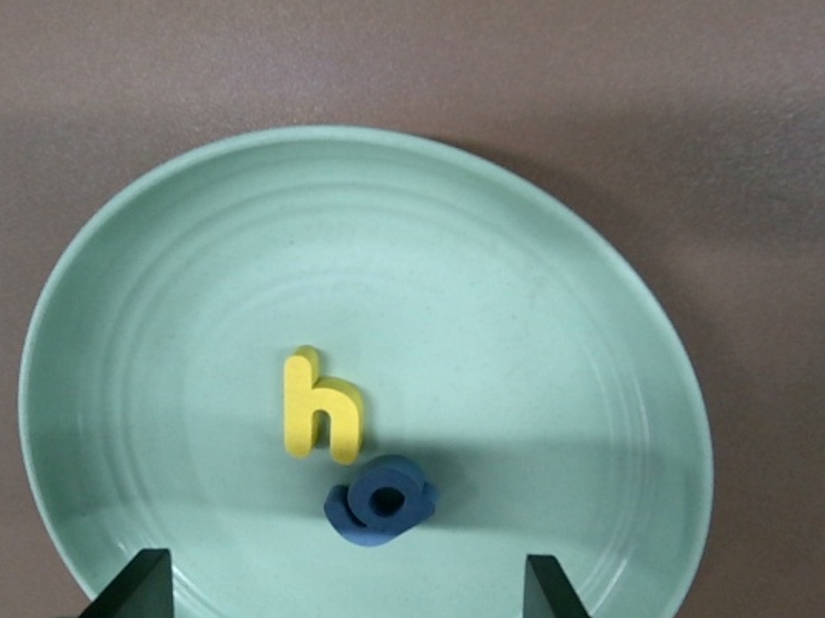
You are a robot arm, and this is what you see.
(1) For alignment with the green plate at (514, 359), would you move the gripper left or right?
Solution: right
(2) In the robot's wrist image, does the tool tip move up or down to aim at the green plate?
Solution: up
